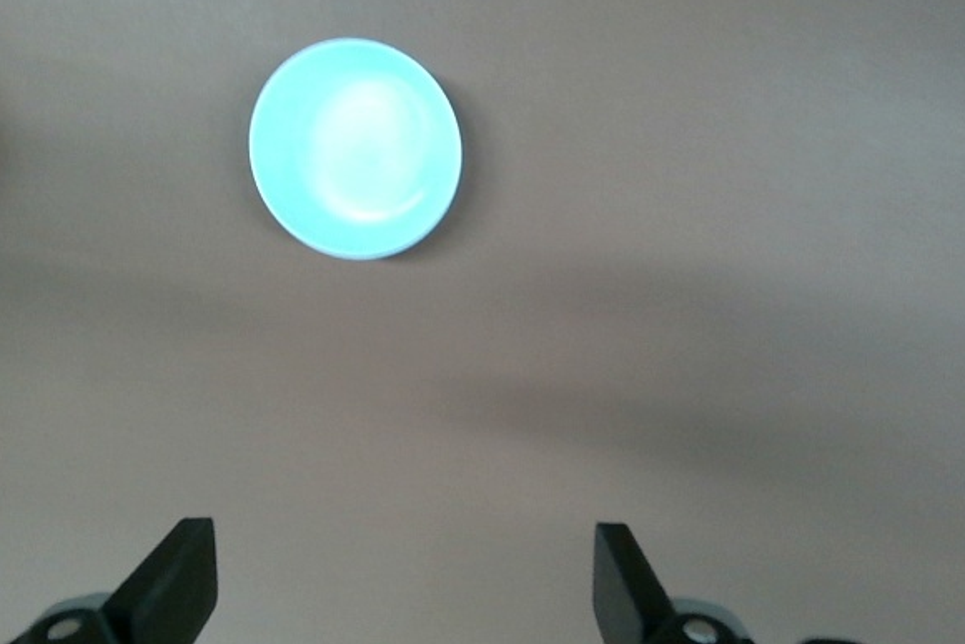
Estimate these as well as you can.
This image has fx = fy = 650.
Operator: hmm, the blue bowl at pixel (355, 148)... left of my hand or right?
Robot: left
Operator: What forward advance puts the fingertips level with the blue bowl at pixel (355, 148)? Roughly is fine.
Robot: 25 centimeters
